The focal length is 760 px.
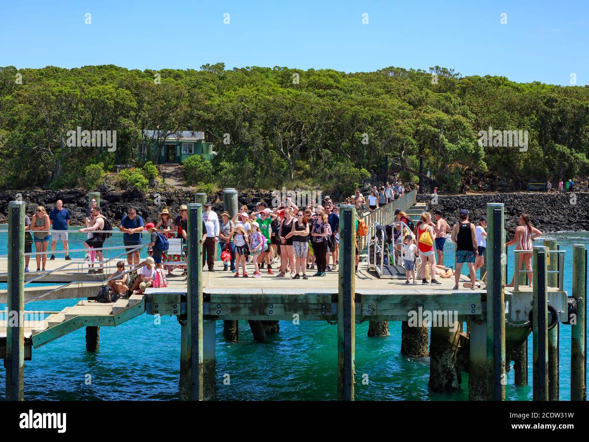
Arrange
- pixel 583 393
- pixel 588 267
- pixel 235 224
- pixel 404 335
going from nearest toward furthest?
pixel 583 393, pixel 235 224, pixel 404 335, pixel 588 267

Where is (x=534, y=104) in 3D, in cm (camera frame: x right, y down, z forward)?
(2420, -1175, 7637)

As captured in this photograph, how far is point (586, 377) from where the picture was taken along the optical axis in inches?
777

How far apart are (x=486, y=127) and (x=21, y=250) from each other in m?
69.8

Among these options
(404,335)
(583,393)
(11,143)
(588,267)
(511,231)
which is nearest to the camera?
(583,393)

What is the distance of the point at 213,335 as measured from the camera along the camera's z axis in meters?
14.0

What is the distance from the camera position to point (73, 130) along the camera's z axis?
238 feet

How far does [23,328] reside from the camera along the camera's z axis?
1301 centimetres

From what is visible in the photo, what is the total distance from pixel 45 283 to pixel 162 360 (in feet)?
12.9

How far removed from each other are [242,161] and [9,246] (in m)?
58.7

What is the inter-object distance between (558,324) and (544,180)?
210ft

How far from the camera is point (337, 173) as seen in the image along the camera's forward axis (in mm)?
68927

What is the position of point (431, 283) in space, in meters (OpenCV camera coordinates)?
(2.76, 1.26, 15.28)

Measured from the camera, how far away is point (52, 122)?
73002 millimetres

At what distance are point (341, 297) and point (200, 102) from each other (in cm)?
6386

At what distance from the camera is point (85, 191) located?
69866mm

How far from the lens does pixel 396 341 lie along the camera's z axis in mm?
23085

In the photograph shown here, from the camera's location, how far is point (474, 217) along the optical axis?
2592 inches

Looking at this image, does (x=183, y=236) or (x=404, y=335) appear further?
(x=404, y=335)

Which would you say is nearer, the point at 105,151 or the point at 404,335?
the point at 404,335

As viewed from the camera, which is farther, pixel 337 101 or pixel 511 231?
pixel 337 101

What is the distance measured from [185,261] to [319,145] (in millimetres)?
56936

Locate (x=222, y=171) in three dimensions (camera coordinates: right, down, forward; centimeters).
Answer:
(-671, -463, 7071)
